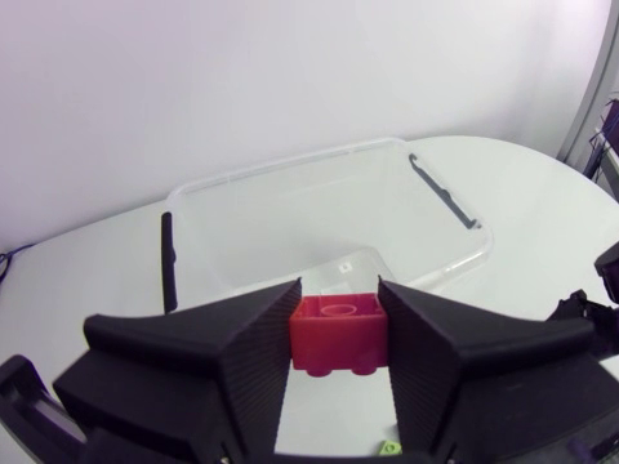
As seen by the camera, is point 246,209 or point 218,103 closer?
point 246,209

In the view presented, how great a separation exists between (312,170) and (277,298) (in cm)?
24.3

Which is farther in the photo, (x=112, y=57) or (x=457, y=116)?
(x=457, y=116)

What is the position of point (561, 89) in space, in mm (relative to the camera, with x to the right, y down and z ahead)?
(948, -529, 698)

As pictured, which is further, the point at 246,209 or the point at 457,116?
the point at 457,116

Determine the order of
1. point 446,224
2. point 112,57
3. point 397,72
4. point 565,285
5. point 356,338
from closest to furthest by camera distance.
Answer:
point 356,338 < point 446,224 < point 112,57 < point 565,285 < point 397,72

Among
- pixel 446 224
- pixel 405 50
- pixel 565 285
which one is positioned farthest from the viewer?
pixel 405 50

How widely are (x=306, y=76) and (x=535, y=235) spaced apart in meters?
0.53

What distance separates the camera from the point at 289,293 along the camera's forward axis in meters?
0.09

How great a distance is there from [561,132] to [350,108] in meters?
1.13

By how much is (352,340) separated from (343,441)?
10.76 inches

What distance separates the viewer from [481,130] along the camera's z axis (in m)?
0.73

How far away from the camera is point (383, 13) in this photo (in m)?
0.41

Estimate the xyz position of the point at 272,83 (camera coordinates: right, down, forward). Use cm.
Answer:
(-6.9, -25.8, 46.1)

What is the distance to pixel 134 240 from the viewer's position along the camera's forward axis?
0.47m

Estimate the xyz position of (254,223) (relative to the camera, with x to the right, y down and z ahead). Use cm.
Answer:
(-6.1, -0.9, 32.2)

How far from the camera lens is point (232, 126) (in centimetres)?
49.9

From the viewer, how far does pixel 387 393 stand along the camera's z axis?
304 mm

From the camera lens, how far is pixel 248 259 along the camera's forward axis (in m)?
0.36

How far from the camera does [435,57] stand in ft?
1.66

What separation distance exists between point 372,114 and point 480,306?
438mm

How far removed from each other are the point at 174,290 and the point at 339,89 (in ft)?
1.54

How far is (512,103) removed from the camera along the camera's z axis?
68.1cm
